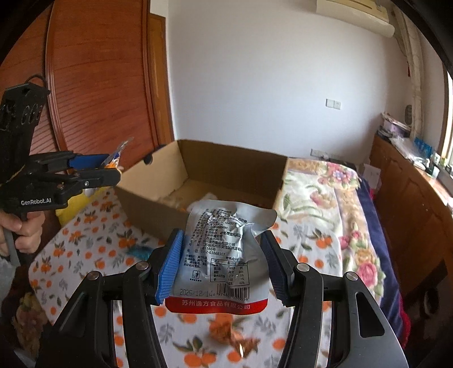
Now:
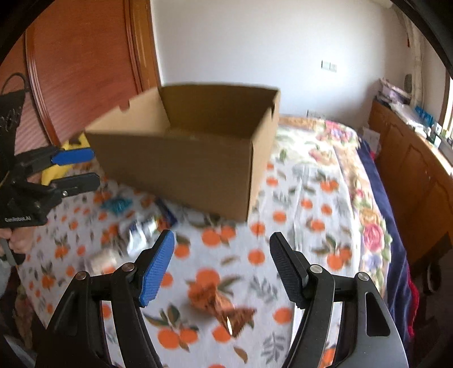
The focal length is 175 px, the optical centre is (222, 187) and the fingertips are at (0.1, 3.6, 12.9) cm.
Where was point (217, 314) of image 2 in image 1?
[232, 343]
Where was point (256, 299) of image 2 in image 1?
[260, 333]
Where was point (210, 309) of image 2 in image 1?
[226, 340]
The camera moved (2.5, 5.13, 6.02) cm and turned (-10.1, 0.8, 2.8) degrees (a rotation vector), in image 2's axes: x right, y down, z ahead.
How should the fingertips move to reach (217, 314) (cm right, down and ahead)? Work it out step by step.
Same point in image 1: (232, 343)
Lens distortion: too large to triangulate
Depth ~ 14.0 cm
Right of the camera ~ -0.5 cm
Down from the camera ~ 12.6 cm
From the fingertips = (right, down, depth) - fingertips = (-0.5, 12.6, 14.0) - (0.1, 3.6, 12.9) = (-0.6, 9.0, 1.1) cm
Between the fingers? no
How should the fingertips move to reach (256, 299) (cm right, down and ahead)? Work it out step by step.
Same point in image 1: (260, 333)
Lens distortion: too large to triangulate
Depth ~ 15.7 cm
Right of the camera ~ 3.8 cm
Down from the camera ~ 12.1 cm
From the fingertips = (right, down, depth) - fingertips = (3.8, 12.1, 15.7) - (0.1, 3.6, 12.9) = (3.7, 8.5, 2.8) cm
Between the fingers? no
